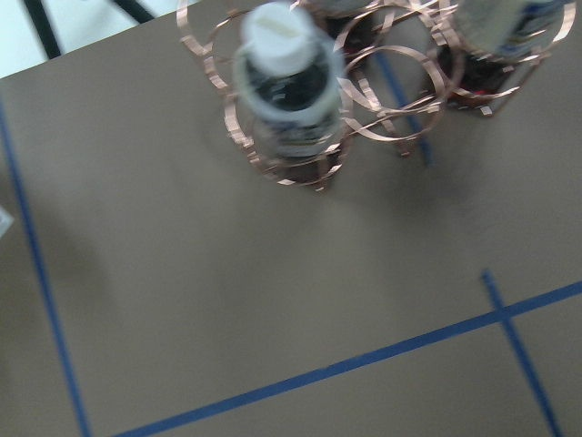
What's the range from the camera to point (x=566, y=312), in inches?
14.4

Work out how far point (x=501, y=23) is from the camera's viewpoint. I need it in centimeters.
29.0

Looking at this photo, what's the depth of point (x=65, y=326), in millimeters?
417

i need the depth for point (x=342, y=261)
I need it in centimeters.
39.6

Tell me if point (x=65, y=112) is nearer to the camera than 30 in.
yes

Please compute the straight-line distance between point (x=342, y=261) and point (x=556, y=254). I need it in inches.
7.5

